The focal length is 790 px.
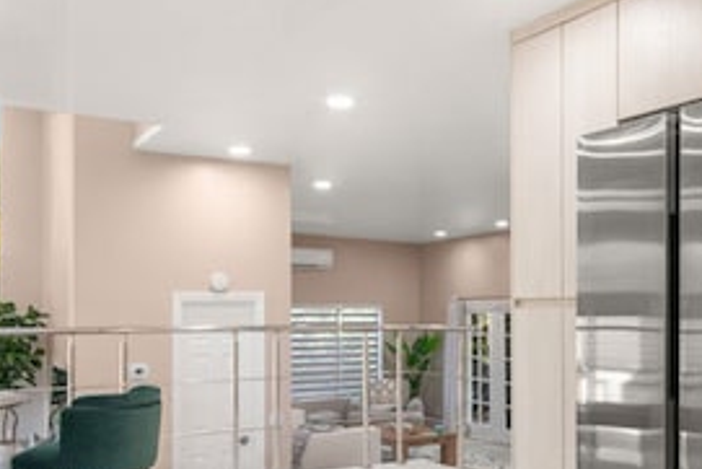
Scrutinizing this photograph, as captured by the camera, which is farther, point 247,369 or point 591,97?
point 247,369

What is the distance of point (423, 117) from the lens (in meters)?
5.17

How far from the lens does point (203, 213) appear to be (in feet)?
22.5

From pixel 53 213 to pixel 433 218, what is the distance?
4.25m

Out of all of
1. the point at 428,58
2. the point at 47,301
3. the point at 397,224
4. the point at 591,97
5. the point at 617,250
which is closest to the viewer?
the point at 617,250

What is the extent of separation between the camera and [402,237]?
11.9 meters

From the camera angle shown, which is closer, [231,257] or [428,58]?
[428,58]

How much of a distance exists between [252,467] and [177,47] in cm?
429

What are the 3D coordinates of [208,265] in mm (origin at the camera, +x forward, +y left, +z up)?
(6830, 1154, -289)

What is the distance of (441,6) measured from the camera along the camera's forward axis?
3322 millimetres

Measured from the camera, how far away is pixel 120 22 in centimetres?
369

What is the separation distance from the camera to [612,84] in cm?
293

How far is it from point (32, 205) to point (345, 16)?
22.6 feet

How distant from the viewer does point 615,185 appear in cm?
259

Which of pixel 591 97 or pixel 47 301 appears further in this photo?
pixel 47 301

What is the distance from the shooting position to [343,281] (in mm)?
11950

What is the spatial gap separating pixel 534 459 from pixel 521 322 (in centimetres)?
58

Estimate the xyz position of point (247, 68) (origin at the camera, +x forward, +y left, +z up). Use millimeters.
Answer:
(4288, 502, 822)

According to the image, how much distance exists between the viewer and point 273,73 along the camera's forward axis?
14.3 feet

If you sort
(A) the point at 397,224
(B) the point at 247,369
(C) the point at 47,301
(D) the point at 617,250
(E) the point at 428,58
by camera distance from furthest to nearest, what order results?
(A) the point at 397,224, (C) the point at 47,301, (B) the point at 247,369, (E) the point at 428,58, (D) the point at 617,250

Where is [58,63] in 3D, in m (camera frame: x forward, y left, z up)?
(4.30, 1.42, 0.82)

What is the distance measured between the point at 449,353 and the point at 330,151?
224 inches

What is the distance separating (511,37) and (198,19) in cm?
135
